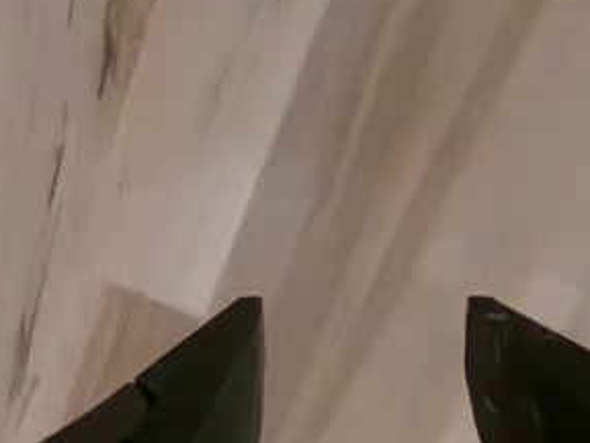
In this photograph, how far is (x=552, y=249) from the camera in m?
0.205

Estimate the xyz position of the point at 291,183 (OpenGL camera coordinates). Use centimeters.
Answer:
(-0.1, 1.1, -20.1)

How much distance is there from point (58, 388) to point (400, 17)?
164mm

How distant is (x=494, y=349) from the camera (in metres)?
0.089

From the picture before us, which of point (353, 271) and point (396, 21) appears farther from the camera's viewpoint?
point (353, 271)

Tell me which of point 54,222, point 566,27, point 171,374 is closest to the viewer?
point 171,374

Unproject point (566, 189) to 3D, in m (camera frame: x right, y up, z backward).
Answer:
(0.082, 0.010, -0.200)

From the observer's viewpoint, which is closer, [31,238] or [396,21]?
[396,21]

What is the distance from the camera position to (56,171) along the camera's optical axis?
20.4 centimetres

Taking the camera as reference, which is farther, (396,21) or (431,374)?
(431,374)

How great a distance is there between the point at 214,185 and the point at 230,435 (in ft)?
0.427

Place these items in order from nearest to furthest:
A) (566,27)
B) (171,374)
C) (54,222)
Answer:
1. (171,374)
2. (566,27)
3. (54,222)

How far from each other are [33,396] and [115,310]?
46mm

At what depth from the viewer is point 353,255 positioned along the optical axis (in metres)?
0.208

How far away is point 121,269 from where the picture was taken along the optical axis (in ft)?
0.696

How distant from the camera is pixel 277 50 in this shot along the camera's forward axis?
190mm

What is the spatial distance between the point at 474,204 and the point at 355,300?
0.048 m

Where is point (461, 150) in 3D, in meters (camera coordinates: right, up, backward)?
(0.050, 0.021, -0.197)

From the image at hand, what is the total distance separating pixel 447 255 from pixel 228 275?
6.9 cm

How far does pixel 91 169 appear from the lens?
0.202m

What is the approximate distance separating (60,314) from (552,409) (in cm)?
17.9

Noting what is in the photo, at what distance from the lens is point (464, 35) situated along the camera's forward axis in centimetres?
18.9

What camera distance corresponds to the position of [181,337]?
218 millimetres
